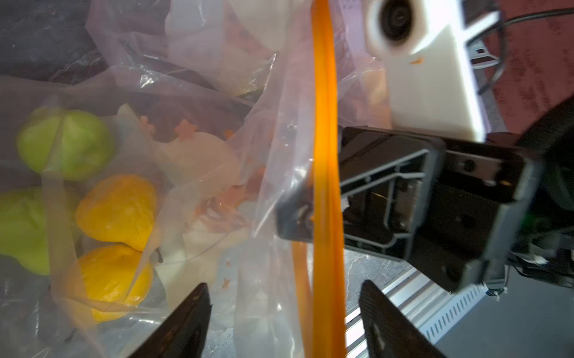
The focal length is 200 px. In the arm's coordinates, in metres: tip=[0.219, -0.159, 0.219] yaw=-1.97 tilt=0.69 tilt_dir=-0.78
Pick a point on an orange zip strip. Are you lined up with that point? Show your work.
Orange zip strip: at (333, 265)
Going straight down, the gripper lands at: (243, 239)
Gap right in the picture ≈ 0.010 m
Gap up in the picture ≈ 0.016 m (measured in the arm's xy plane; from this camera angle, the point appears below the landing spot)
Picture right, in the arm's axes = (cos(yaw), sin(yaw)) = (cos(-1.97), sin(-1.97)) = (-0.389, -0.921)
Picture up, in the arm's axes = (-sin(yaw), cos(yaw)) = (0.921, -0.389)
Move = gap right × picture right + gap up × picture up = 0.010 × (-0.389, -0.921) + 0.016 × (0.921, -0.389) = (0.011, -0.015) m
New position = tip + move = (0.219, -0.159) + (0.011, -0.015) = (0.230, -0.174) m
Distance to move = √(0.011² + (-0.015)²) = 0.019 m
Lined up (within 0.02 m)? 0.019 < 0.02, so yes
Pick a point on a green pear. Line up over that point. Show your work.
Green pear: at (86, 148)
Going straight down, the gripper lands at: (243, 239)
Gap right in the picture ≈ -0.182 m
Gap up in the picture ≈ 0.104 m
Picture right, in the arm's axes = (cos(yaw), sin(yaw)) = (cos(-1.97), sin(-1.97)) = (-0.389, -0.921)
Picture up, in the arm's axes = (-sin(yaw), cos(yaw)) = (0.921, -0.389)
Move = gap right × picture right + gap up × picture up = -0.182 × (-0.389, -0.921) + 0.104 × (0.921, -0.389) = (0.167, 0.127) m
New position = tip + move = (0.219, -0.159) + (0.167, 0.127) = (0.386, -0.032) m
Distance to move = √(0.167² + 0.127²) = 0.210 m
Lined up before the move (within 0.02 m)? 0.210 ≥ 0.02, so no
